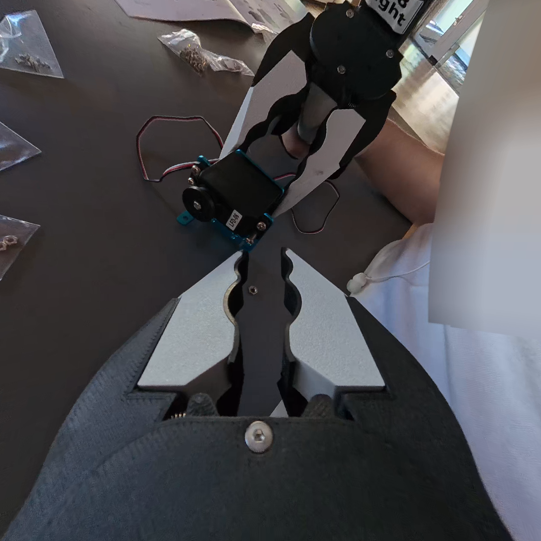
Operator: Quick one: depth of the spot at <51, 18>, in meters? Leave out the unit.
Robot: 0.207
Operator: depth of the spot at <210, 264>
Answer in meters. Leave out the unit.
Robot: 0.181
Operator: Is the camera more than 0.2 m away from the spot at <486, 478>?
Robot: no
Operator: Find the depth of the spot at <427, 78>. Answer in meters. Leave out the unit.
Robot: 4.843
